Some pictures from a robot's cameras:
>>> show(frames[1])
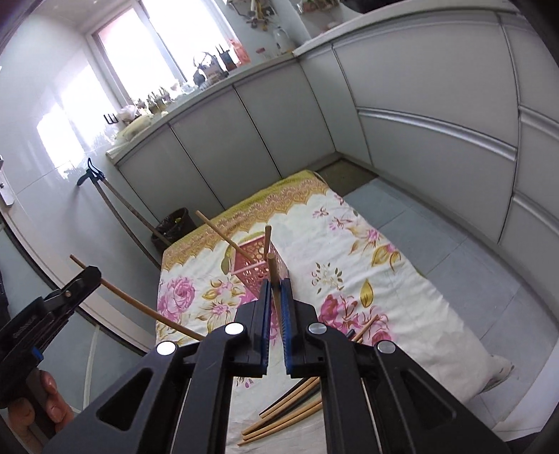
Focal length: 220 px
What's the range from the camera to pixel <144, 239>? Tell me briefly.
Looking through the camera, pixel <144, 239> is about 0.996 m away.
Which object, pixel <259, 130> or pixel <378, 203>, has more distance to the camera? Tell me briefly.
Of the pair pixel <259, 130> and pixel <378, 203>, the one farther out is pixel <259, 130>.
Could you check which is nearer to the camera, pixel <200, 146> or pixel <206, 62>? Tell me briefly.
Looking at pixel <200, 146> and pixel <206, 62>, what sits nearer the lens is pixel <200, 146>.
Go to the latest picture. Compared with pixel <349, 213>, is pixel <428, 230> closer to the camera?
No.
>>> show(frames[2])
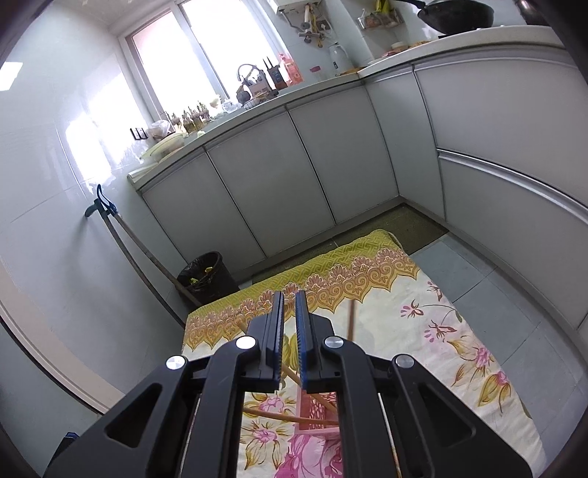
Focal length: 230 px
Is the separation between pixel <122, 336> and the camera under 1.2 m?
Yes.
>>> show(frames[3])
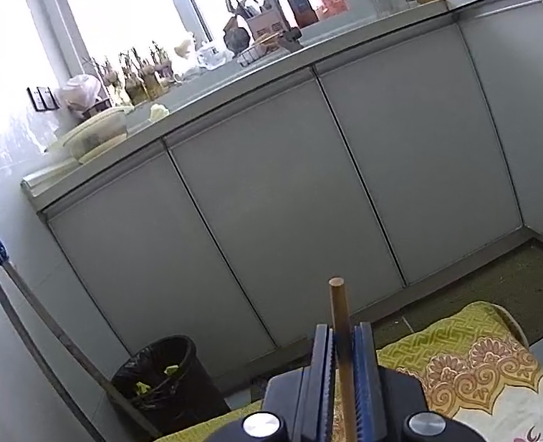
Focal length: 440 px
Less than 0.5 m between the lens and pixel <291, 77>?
No.
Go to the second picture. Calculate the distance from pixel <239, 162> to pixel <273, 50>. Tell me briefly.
A straight line from pixel <239, 162> to pixel <273, 50> would be 1.058 m long.
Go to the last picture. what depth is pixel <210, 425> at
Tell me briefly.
Pixel <210, 425> sits 0.651 m from the camera.
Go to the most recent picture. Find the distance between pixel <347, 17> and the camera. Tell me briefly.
Pixel <347, 17> sits 1.494 m from the camera.
